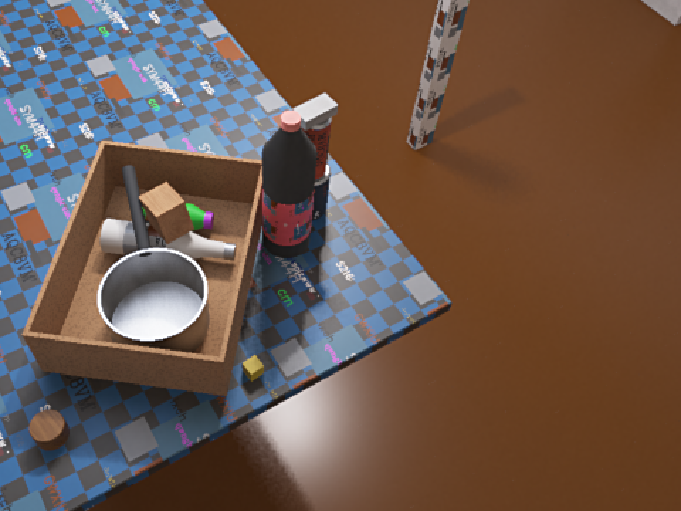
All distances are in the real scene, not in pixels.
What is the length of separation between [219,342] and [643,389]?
155.1 centimetres

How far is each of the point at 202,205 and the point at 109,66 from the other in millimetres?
453

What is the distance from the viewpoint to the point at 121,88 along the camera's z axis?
5.010 ft

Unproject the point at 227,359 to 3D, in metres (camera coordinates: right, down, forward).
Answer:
(-0.172, 0.159, 1.098)

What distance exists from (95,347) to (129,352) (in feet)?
0.166

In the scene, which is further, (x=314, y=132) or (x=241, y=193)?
(x=241, y=193)

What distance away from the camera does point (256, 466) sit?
1.994 metres

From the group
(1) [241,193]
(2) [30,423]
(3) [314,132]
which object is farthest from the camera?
(1) [241,193]

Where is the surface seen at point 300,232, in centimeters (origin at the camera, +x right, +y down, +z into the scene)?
(-7.1, -4.1, 125.7)

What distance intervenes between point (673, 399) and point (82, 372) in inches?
70.98

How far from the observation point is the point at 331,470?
78.97 inches

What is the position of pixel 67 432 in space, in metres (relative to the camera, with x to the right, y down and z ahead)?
(-0.412, 0.267, 1.080)

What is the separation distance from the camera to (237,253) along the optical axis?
1305 mm

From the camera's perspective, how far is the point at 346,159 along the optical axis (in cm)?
267.6

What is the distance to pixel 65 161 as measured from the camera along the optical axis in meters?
1.399

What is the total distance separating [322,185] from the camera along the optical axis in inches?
50.67

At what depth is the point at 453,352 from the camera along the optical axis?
2.250m

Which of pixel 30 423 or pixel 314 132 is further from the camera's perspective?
pixel 314 132

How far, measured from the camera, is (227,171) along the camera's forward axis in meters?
1.303

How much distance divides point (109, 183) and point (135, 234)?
0.195 metres

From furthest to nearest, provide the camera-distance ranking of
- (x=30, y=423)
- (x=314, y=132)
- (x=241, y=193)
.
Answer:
(x=241, y=193) > (x=314, y=132) > (x=30, y=423)

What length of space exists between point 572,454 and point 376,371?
23.77 inches
